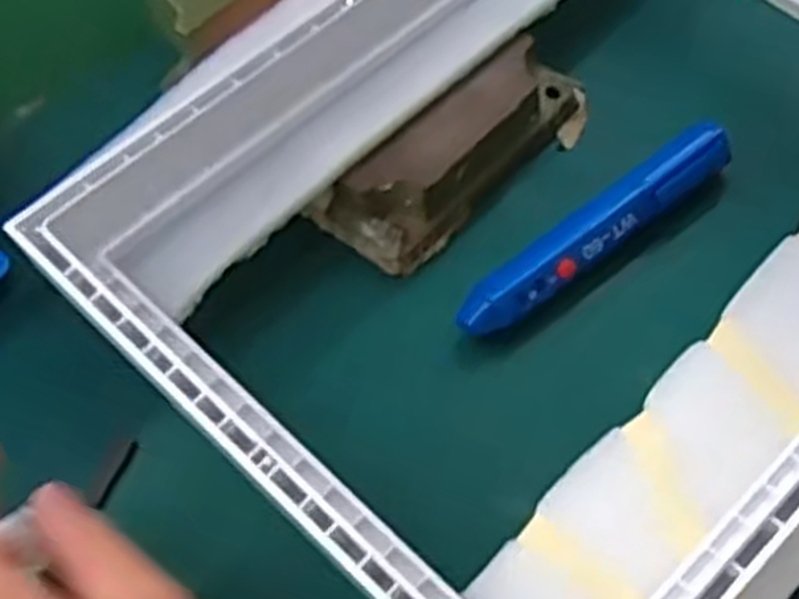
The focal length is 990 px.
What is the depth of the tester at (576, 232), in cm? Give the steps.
Edge pixels: (460, 333), (727, 136)
Real size ≈ 14.0 cm
Size in the image = sqrt((727 - 460)^2 + (333 - 136)^2) = 332 px
Depth = focal length * real size / size in the image = 990 * 14.0 / 332 = 41.7 cm
